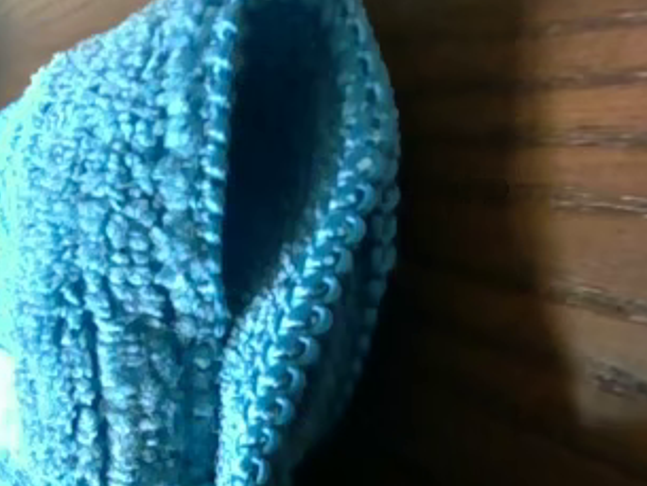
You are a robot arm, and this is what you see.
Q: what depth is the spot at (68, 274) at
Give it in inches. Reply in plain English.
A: About 2.9 inches.
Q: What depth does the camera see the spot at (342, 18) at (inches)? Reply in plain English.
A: It's 2.9 inches away.
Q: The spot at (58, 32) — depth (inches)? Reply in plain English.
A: 7.3 inches, roughly.
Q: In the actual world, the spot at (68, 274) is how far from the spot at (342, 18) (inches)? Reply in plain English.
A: 1.6 inches
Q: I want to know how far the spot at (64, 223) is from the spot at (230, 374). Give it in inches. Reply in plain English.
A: Around 1.0 inches, point to point.
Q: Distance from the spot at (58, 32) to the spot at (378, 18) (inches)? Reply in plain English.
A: Looks like 5.2 inches.
